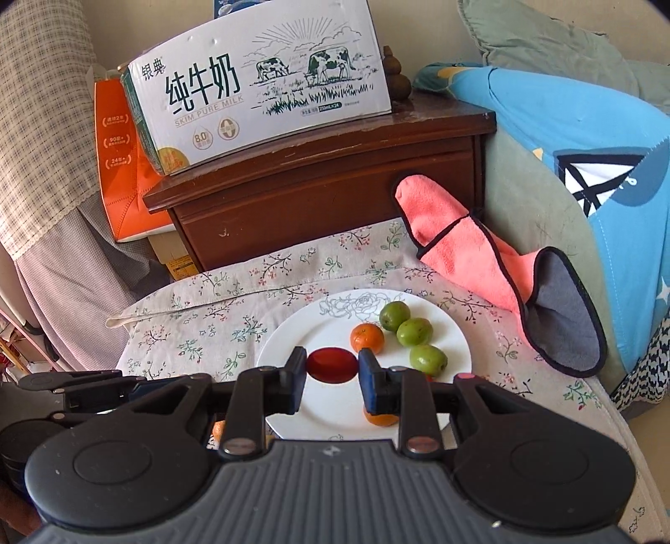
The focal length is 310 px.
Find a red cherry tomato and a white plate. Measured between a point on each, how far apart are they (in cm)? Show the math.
Red cherry tomato: at (329, 365), depth ~ 13.1 cm
White plate: at (331, 410), depth ~ 25.9 cm
Offset across the image ~ 7.7 cm
Depth offset = 25.9 - 13.1 = 12.8 cm
Distance = sqrt(offset across the image**2 + depth offset**2) = sqrt(7.7**2 + 12.8**2) = 14.9 cm
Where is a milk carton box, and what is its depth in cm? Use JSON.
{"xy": [268, 70], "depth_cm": 34.0}
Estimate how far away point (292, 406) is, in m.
0.095
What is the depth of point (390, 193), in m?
0.410
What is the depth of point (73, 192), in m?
0.430
